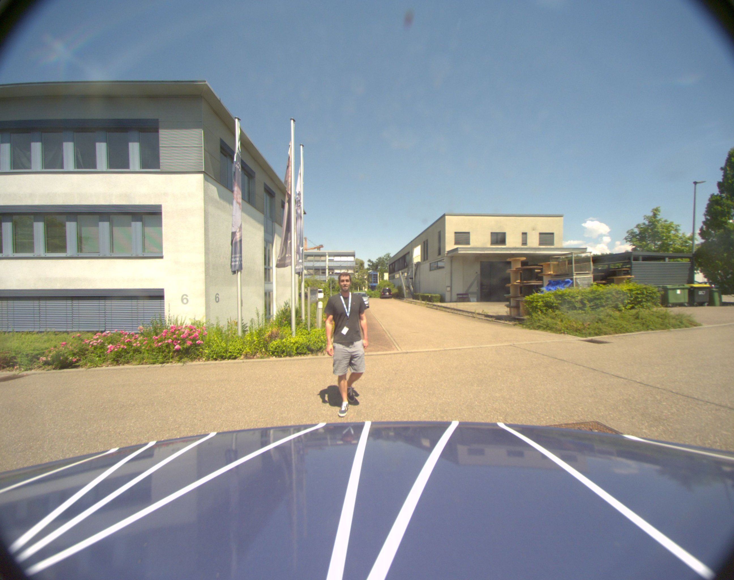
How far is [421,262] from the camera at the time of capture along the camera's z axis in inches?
1410

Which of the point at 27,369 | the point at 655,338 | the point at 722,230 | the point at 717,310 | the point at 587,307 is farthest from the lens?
the point at 722,230

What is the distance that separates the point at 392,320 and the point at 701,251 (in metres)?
19.9

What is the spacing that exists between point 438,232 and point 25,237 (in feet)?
93.9

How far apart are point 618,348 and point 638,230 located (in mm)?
25787

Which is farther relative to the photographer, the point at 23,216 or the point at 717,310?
the point at 717,310

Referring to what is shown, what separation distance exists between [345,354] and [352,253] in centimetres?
5610

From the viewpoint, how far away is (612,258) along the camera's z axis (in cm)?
1733

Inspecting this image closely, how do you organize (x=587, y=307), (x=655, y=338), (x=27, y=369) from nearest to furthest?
(x=27, y=369), (x=655, y=338), (x=587, y=307)

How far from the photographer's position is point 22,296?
390 inches

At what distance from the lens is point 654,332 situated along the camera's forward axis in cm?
818

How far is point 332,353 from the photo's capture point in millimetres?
3276

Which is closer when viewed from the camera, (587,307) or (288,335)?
(288,335)

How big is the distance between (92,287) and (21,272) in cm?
274

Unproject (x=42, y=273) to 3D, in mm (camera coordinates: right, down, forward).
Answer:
(-12471, -723, 9846)

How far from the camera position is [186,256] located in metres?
9.80

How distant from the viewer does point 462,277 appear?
26.6 meters

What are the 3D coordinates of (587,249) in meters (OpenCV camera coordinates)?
(20.43, -4.05, 24.01)

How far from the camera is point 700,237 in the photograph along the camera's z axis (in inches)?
647

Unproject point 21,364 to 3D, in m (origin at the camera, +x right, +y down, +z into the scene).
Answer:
(-8.14, 1.69, 6.06)

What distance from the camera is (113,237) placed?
11.2 m

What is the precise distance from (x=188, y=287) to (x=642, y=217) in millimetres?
34081
